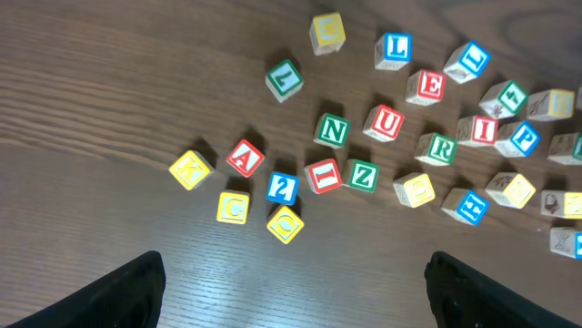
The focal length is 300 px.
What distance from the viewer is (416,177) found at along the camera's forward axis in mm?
323

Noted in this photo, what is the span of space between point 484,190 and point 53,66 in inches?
20.32

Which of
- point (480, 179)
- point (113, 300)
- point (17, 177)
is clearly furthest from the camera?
point (480, 179)

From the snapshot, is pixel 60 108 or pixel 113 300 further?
pixel 60 108

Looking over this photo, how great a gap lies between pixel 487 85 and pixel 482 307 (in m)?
0.382

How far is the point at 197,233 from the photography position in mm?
329

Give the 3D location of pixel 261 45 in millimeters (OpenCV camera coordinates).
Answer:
(-36, -136, 337)

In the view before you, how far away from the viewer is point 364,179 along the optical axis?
31.7 cm

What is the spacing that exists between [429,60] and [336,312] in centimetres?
32.0

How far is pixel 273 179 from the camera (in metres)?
0.308

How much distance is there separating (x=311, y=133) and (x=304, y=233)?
0.116 metres

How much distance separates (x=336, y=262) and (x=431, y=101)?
215 mm

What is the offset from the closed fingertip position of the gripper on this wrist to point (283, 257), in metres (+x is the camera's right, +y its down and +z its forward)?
(-0.010, 0.073, 0.243)

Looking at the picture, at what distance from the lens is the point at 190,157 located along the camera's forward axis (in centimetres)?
29.9

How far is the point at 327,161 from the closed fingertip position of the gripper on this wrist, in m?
0.224

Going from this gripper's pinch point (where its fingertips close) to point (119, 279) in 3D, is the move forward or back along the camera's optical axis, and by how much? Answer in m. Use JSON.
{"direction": "back", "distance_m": 0.019}

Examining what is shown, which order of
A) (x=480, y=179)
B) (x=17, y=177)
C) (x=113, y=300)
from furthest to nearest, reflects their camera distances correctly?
(x=480, y=179) > (x=17, y=177) > (x=113, y=300)

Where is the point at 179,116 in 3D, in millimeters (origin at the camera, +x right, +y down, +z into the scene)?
(-126, -54, 328)

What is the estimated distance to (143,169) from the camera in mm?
323

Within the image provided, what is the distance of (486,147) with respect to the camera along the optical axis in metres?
0.363

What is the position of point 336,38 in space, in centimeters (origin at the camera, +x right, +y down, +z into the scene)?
(4.7, -13.4, 31.4)

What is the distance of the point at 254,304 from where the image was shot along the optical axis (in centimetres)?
33.5

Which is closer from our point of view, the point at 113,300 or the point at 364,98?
the point at 113,300

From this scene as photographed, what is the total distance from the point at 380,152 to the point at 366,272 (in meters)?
0.143

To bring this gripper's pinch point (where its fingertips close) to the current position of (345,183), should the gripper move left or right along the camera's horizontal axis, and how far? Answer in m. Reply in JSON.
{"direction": "right", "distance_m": 0.058}

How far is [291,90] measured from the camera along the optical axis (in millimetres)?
312
